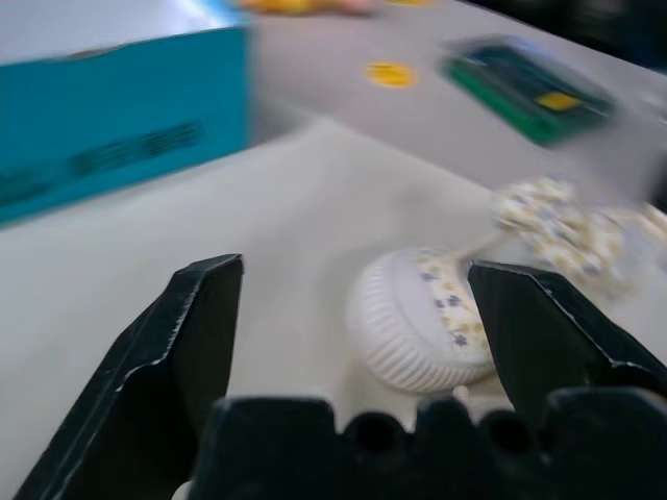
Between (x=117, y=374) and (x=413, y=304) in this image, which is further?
(x=413, y=304)

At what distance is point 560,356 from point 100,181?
25.0 cm

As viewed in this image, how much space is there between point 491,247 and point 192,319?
141 millimetres

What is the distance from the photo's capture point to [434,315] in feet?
0.62

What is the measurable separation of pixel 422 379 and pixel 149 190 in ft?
0.63

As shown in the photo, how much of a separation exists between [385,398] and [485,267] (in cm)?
11.9

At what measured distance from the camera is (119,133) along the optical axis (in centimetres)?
22.8

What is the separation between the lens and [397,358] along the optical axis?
0.18 m

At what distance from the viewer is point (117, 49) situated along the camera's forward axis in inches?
7.82

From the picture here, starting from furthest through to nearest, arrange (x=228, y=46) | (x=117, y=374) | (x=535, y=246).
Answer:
(x=228, y=46), (x=535, y=246), (x=117, y=374)

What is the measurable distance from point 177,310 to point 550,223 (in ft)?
0.53

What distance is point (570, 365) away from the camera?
6.6cm

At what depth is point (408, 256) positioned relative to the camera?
0.714ft

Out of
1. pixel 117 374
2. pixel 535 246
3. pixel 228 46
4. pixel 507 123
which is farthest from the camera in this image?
pixel 507 123

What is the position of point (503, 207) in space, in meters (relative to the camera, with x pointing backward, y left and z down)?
(-0.182, -0.077, -0.018)

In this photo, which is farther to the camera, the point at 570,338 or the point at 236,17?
the point at 236,17

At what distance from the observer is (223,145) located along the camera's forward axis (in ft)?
0.91

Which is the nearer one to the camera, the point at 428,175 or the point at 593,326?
the point at 593,326

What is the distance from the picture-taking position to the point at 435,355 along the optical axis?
0.18m

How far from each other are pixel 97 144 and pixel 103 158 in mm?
10

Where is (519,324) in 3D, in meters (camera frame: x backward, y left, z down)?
(-0.081, -0.037, 0.015)

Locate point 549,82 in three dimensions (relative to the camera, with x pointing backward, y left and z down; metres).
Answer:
(-0.377, -0.202, -0.153)

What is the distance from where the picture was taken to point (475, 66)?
37.5 centimetres
